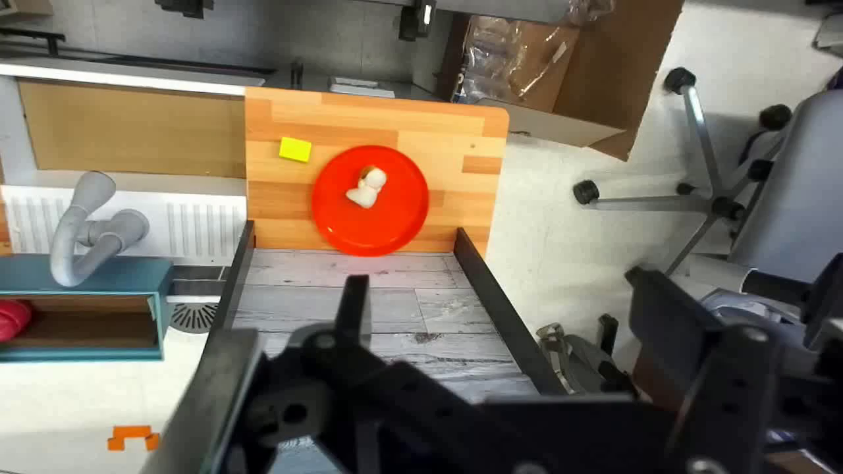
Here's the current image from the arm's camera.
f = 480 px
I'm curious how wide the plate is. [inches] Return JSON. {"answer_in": 7.1}
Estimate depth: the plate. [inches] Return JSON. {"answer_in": 30.8}
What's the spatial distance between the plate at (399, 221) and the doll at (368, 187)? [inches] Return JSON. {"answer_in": 3.5}
